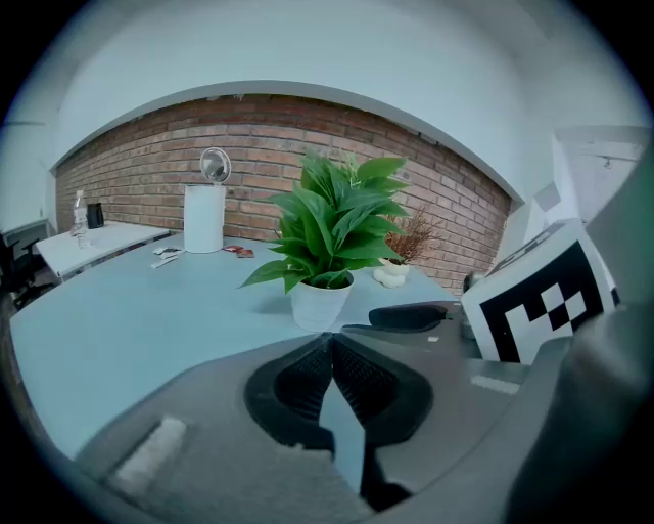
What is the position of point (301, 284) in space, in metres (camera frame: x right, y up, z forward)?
(-0.036, -0.032, 0.205)

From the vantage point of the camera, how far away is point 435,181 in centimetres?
64.4

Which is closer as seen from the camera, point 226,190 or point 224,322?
point 224,322

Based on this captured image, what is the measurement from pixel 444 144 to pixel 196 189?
103.2 centimetres

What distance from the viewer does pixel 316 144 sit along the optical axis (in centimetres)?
55.5

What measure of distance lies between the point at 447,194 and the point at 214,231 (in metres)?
1.066

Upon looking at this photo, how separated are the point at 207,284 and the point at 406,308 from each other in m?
0.373

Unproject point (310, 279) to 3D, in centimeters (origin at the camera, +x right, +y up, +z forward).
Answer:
(-2.4, -2.6, 20.2)

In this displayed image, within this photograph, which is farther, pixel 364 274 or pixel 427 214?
pixel 427 214

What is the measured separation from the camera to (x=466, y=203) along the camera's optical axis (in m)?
0.694

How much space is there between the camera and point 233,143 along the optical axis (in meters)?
0.511

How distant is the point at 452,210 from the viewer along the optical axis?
2.305 feet

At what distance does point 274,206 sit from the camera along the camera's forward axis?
621mm

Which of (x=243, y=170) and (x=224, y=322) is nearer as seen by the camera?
(x=224, y=322)

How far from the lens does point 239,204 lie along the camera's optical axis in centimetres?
60.1

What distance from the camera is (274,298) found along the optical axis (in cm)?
30.0

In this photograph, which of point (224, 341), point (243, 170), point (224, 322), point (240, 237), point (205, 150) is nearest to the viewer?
point (224, 341)

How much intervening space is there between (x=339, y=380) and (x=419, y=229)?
1.372ft

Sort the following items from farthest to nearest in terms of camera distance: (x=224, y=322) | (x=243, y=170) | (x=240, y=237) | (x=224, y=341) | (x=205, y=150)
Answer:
(x=240, y=237) > (x=243, y=170) > (x=205, y=150) > (x=224, y=322) > (x=224, y=341)

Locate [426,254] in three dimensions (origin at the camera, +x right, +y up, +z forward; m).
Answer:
(0.544, 0.033, 0.772)

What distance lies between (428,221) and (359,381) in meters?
0.856

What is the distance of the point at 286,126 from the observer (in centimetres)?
51.5

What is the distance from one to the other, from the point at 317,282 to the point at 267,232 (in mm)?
541
